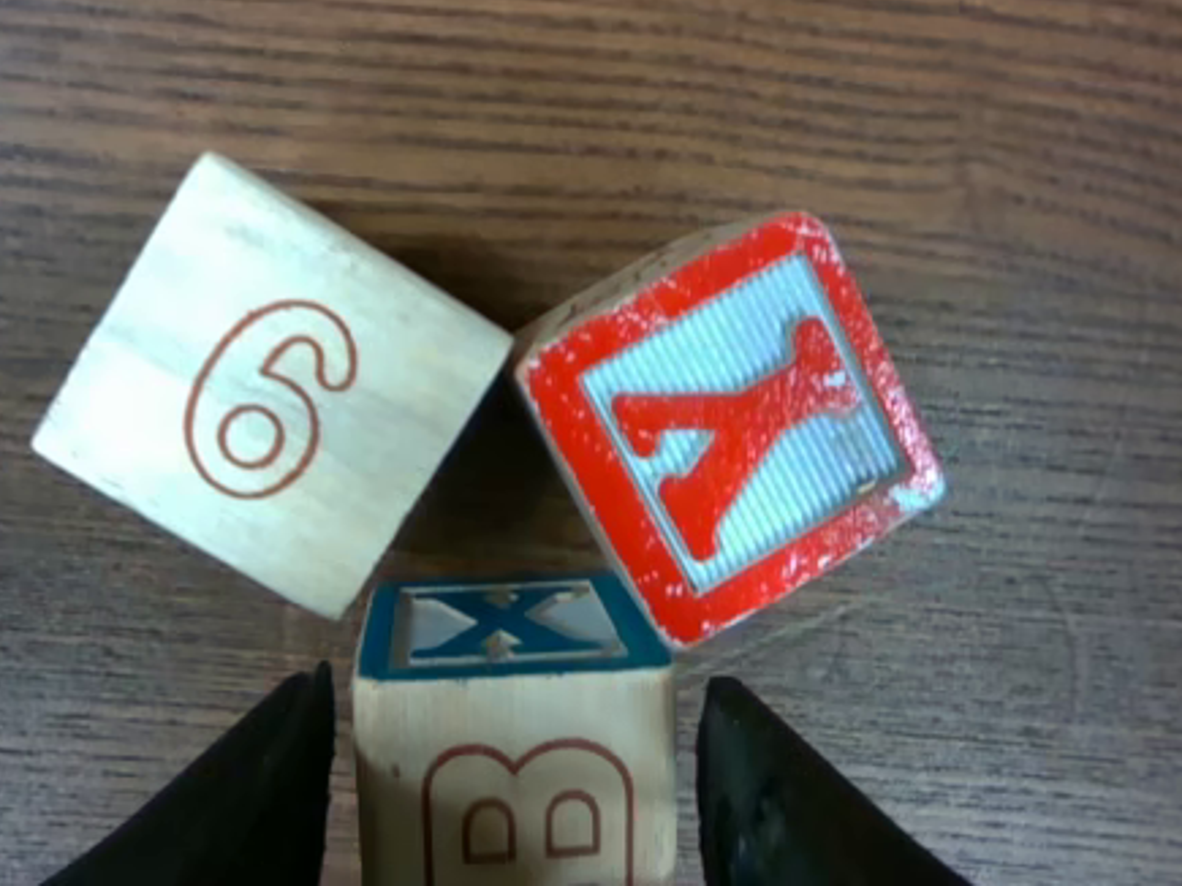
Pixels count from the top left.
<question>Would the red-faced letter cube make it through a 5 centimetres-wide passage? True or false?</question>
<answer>True</answer>
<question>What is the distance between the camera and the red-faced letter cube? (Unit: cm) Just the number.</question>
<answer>7.8</answer>
